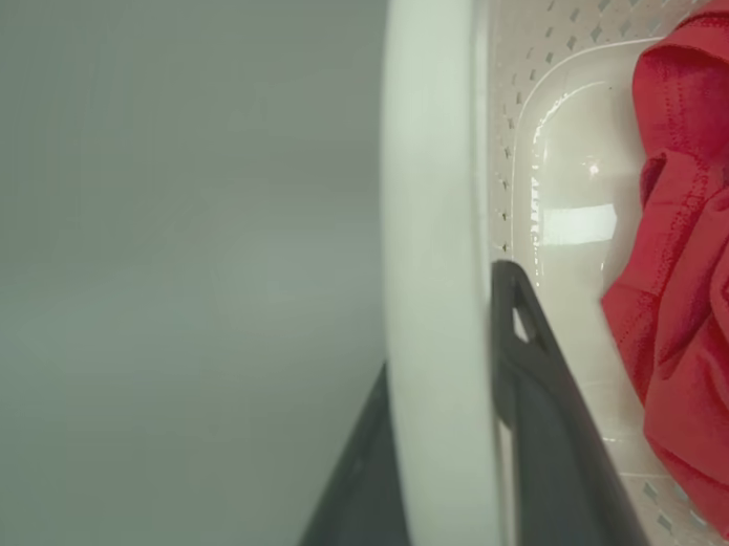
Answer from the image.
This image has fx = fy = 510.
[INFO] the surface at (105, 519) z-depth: 13 in
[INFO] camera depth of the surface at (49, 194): 15 in
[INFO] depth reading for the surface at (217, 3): 15 in
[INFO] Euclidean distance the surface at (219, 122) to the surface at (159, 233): 3 in
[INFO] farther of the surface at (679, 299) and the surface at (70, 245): The surface at (70, 245)
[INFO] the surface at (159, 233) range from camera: 14 in
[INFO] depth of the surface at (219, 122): 14 in
